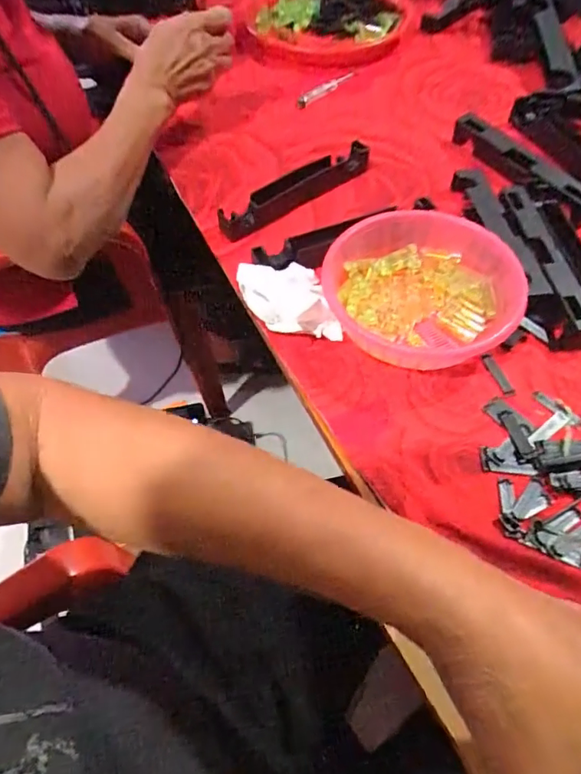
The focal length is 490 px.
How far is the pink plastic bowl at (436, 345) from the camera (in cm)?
45.2
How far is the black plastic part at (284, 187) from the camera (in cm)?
55.2
